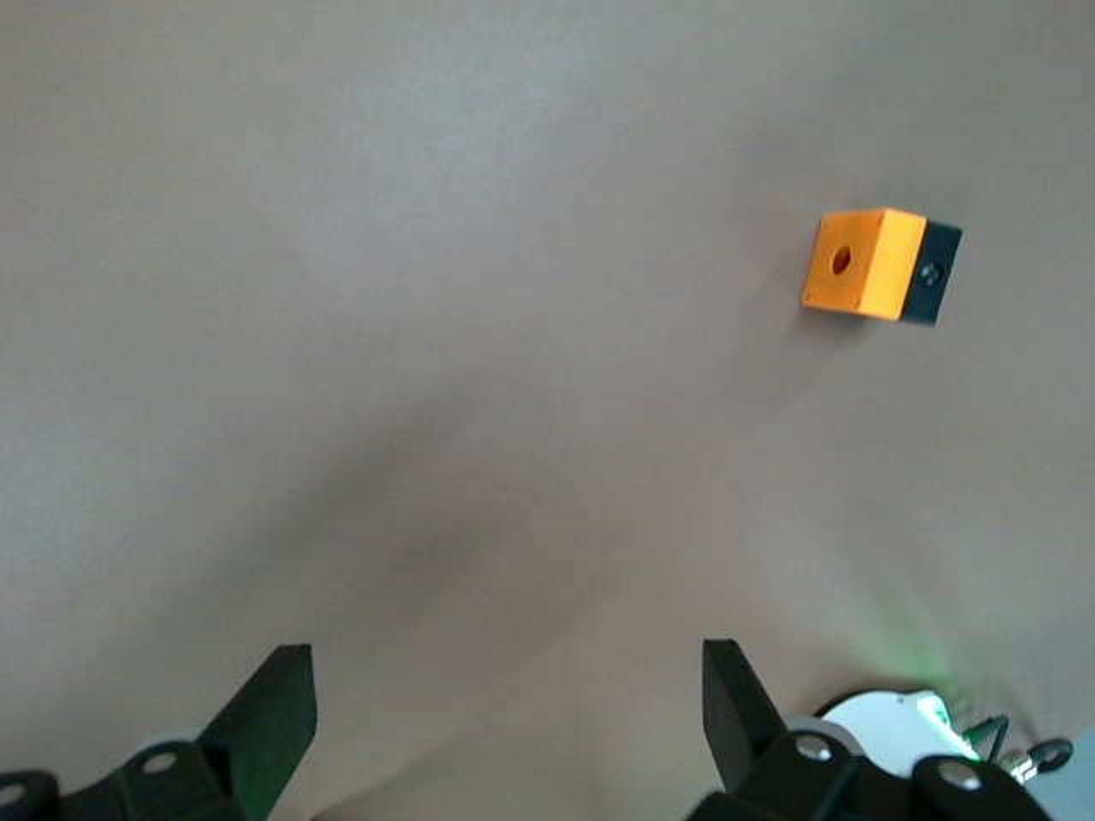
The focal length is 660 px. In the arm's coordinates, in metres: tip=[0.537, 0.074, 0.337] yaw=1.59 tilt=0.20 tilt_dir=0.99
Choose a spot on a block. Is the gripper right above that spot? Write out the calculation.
Block: at (883, 260)
Where the gripper would land: (455, 391)
Error right in the picture ≈ 0.294 m
Error up in the picture ≈ 0.092 m
Picture right, in the arm's axes = (cos(yaw), sin(yaw)) = (cos(1.59), sin(1.59)) = (-0.019, 1.000)
Picture up, in the arm's axes = (-sin(yaw), cos(yaw)) = (-1.000, -0.019)
Move = error right * picture right + error up * picture up = 0.294 * (-0.019, 1.000) + 0.092 * (-1.000, -0.019) = (-0.098, 0.292) m
Target = tip + move = (0.537, 0.074) + (-0.098, 0.292) = (0.439, 0.366) m
Length of the move = sqrt((-0.098)^2 + 0.292^2) = 0.308 m
Lined up (within 0.02 m)? 0.308 >= 0.02, so no
